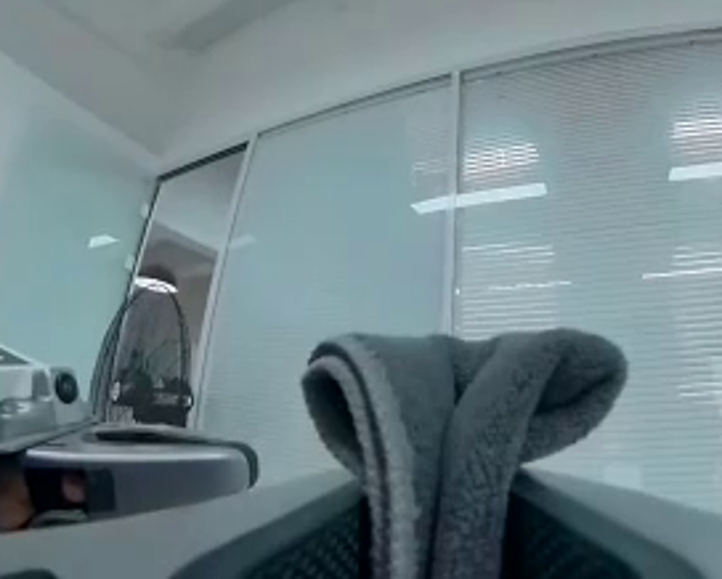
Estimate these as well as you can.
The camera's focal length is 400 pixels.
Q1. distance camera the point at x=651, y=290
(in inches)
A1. Close to 33.1 in.

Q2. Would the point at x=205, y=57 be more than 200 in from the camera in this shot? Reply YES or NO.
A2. NO.

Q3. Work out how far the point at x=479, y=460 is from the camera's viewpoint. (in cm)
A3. I'd say 8.1 cm.

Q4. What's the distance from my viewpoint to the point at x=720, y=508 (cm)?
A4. Its depth is about 62.6 cm.

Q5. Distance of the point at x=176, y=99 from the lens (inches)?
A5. 101.0 in, roughly.

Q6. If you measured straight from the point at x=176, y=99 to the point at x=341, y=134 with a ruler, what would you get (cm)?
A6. Around 166.9 cm, point to point.

